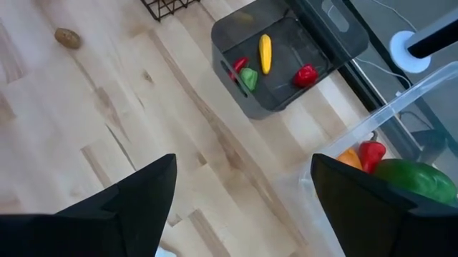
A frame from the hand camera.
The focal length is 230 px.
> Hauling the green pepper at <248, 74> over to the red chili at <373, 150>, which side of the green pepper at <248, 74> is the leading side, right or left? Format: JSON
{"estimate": "right"}
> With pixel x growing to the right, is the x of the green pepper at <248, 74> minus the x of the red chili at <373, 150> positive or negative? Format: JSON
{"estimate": "negative"}
